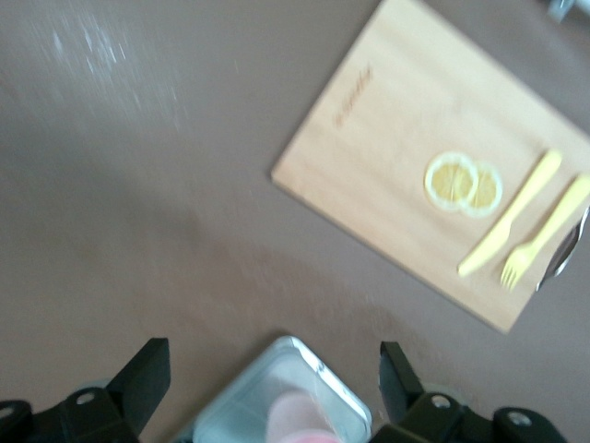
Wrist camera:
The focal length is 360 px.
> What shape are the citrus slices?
They are round, flat discs.
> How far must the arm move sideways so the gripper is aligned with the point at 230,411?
left: 2.3in
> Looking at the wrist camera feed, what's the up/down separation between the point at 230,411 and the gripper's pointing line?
down: 5.7in
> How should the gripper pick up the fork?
Close the jaws gently across the narrow handle, keeping clear of the tines and the knife beside it.
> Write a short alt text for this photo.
A robot gripper hovers over a brownish-grey surface with a clear container and a wooden board holding yellow cutlery and lemon slices.
